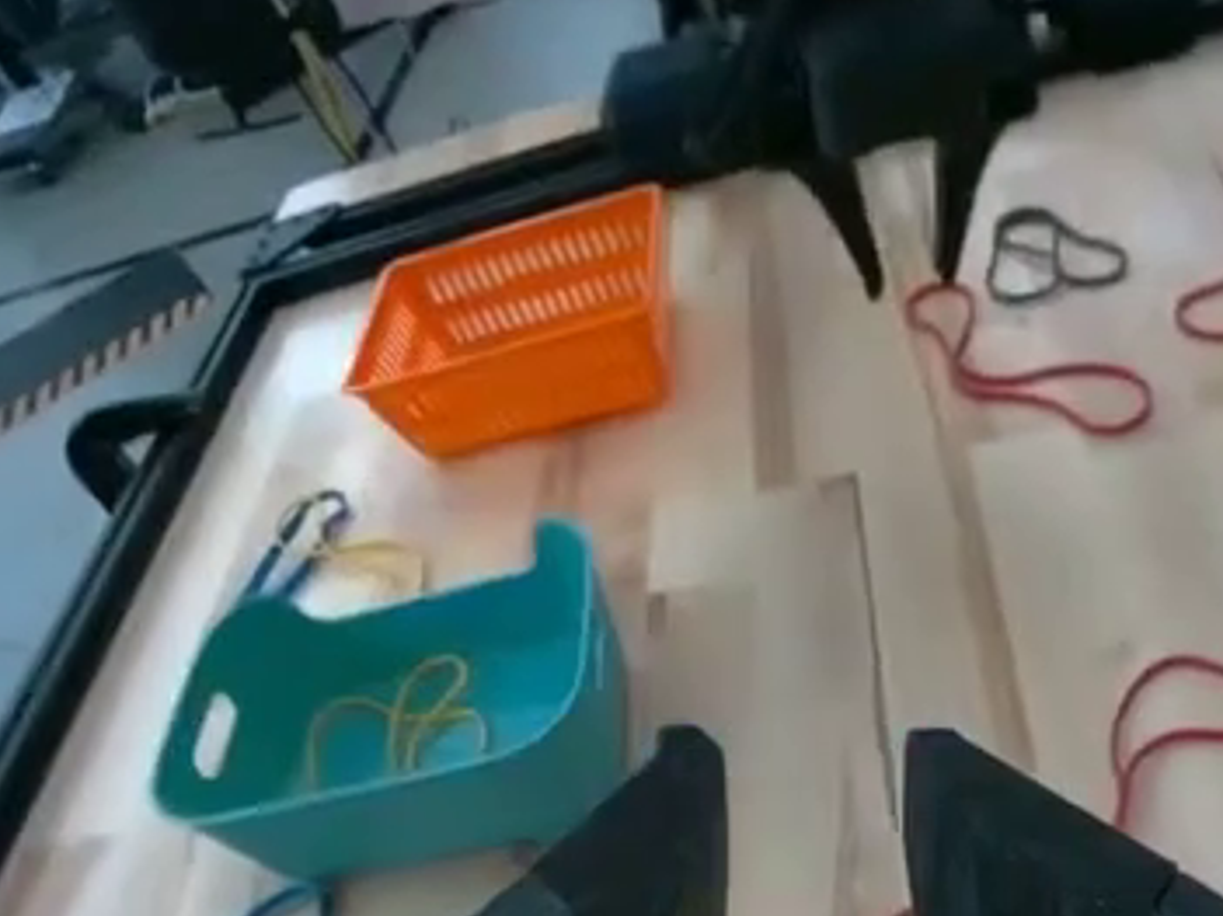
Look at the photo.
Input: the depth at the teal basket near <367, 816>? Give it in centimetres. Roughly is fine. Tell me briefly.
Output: Somewhere near 35 centimeters.
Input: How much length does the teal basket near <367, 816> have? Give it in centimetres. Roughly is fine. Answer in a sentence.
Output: I'd say 16 centimeters.
